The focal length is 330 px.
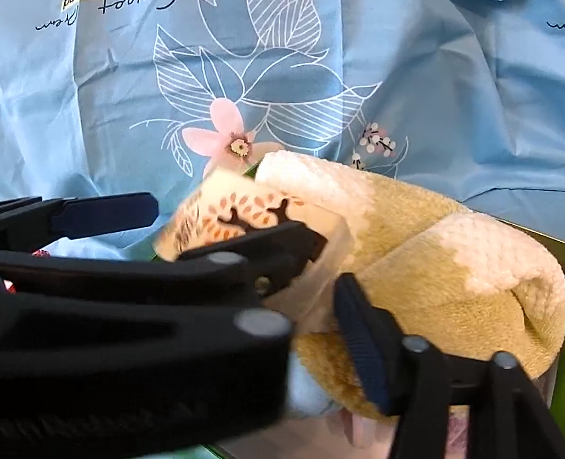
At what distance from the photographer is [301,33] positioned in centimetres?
22.0

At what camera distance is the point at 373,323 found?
92mm

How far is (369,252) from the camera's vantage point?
0.131m

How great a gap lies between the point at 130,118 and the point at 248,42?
124 millimetres

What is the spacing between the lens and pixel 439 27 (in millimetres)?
224

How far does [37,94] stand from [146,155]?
146mm

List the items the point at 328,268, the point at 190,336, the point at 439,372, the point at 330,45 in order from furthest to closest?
1. the point at 330,45
2. the point at 328,268
3. the point at 439,372
4. the point at 190,336

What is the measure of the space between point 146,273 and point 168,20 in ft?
0.809

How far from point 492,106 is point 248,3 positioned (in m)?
0.254

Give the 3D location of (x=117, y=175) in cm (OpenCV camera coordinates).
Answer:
(-15.7, -4.9, 27.8)

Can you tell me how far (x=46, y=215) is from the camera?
0.108 meters

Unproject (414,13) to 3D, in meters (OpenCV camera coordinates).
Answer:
(0.107, -0.162, 0.196)

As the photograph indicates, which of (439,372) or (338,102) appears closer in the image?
(439,372)

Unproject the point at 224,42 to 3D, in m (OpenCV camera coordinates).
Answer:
(-0.044, -0.148, 0.225)

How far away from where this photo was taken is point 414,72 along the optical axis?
24.7 centimetres

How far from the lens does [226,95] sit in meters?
0.244

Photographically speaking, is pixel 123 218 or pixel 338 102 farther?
pixel 338 102

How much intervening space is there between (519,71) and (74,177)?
0.477 metres

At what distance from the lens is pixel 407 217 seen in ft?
0.453

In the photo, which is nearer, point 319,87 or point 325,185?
point 325,185

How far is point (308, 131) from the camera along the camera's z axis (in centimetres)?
25.8

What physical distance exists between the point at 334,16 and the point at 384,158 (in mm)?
137

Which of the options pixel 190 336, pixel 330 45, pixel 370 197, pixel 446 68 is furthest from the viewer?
pixel 446 68
